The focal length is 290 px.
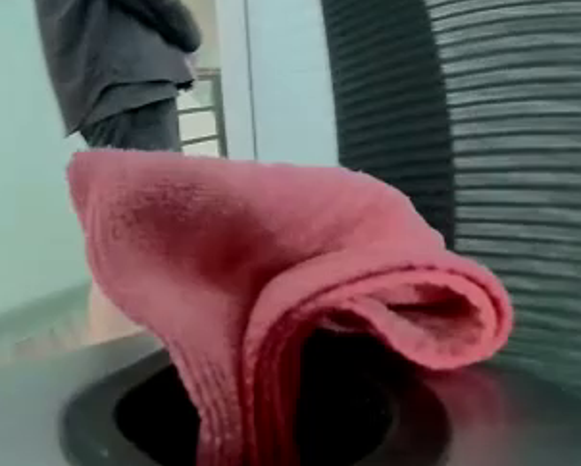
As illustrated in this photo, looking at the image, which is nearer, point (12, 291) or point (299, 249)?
point (299, 249)

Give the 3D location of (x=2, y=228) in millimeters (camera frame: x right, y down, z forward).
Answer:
(-1012, 32, 765)

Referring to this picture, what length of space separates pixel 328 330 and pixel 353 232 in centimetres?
2.8

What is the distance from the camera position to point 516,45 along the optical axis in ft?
0.245

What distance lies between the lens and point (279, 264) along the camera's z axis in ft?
0.257

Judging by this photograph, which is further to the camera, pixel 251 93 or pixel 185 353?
pixel 251 93

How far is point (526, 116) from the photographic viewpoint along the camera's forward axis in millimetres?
81

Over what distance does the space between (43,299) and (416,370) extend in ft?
4.581

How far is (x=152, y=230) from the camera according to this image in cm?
6.7

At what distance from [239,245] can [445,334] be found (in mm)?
60

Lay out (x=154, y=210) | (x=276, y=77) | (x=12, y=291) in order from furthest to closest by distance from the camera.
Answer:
1. (x=12, y=291)
2. (x=276, y=77)
3. (x=154, y=210)

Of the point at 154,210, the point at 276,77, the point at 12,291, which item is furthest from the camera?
the point at 12,291

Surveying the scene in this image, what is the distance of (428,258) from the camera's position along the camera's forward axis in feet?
0.228

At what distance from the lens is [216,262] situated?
74 mm

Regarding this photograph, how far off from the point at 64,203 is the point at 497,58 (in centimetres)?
124.2

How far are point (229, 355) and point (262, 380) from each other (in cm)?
1.0

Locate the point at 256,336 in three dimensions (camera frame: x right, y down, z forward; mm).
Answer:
(-8, 25, 70)

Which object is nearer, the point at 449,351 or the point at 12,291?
the point at 449,351

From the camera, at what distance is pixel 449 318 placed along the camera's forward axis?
0.075 m

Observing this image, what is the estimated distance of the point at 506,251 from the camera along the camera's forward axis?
0.097 metres

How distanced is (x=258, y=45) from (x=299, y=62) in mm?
58

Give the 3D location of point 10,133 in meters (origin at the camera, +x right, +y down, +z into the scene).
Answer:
(-0.926, -0.287, 0.676)

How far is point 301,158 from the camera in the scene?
300mm
